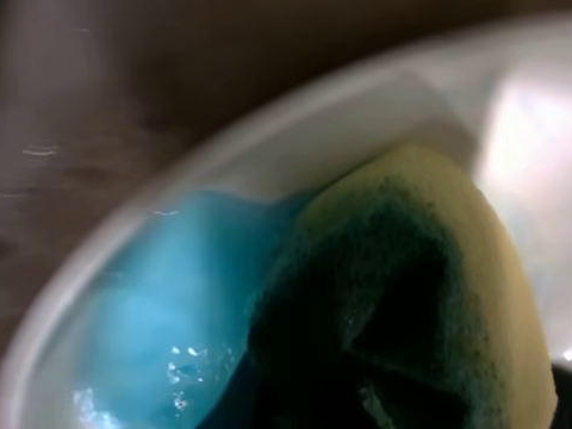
between the spot at (x=78, y=411) and the spot at (x=466, y=44) which is further from camera
A) the spot at (x=78, y=411) B) the spot at (x=466, y=44)

A)

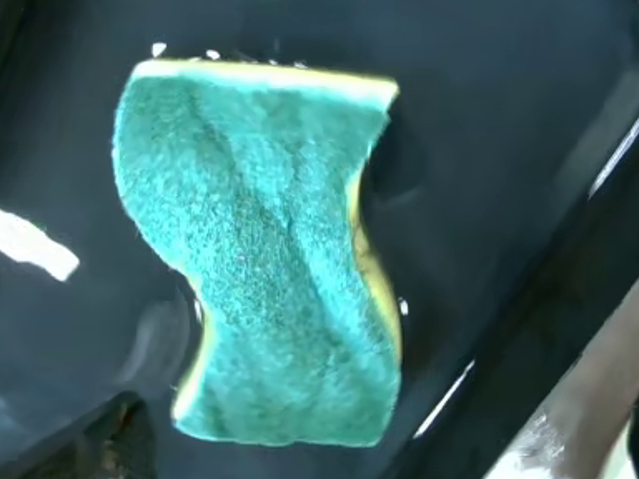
between the spot at (x=203, y=155) and the spot at (x=32, y=183) which is further from camera
A) the spot at (x=203, y=155) B) the spot at (x=32, y=183)

B)

